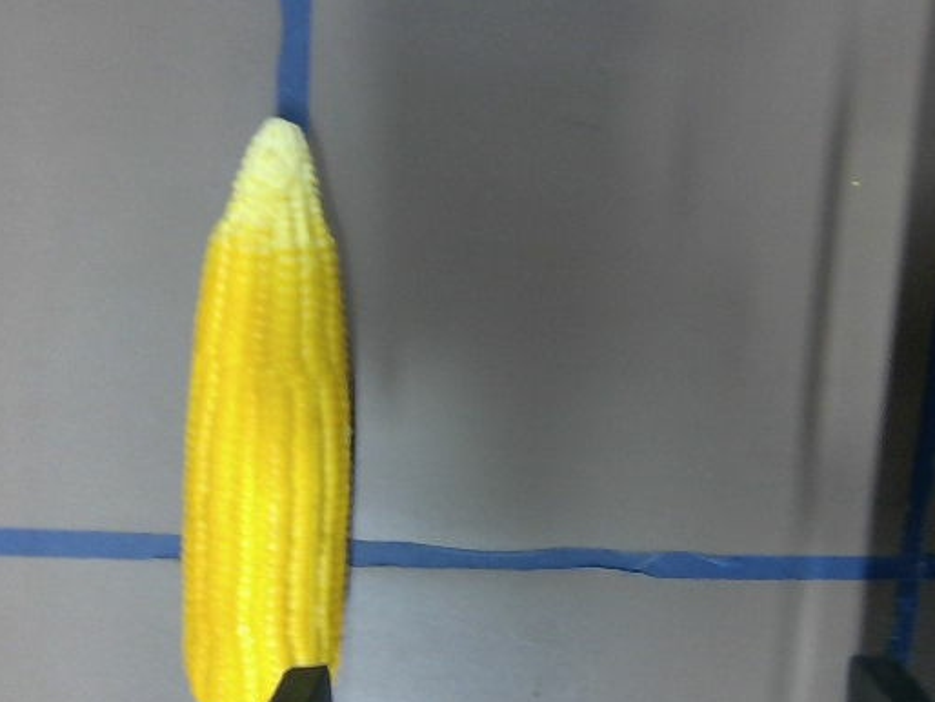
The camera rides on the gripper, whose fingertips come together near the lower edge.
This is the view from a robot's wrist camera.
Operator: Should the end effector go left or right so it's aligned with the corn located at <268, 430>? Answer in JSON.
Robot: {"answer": "left"}
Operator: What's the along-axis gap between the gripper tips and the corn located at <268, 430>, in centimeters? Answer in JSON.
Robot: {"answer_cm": 8.6}
